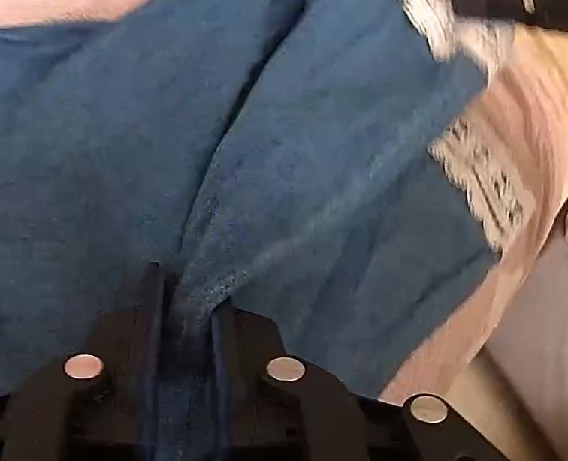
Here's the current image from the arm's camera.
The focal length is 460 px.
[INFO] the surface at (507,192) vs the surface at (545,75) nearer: the surface at (507,192)
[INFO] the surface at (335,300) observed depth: 156mm
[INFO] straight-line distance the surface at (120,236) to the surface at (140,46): 83mm
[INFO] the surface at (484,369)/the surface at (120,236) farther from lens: the surface at (484,369)
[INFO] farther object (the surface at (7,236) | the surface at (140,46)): the surface at (140,46)
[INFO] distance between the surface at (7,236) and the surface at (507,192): 255mm
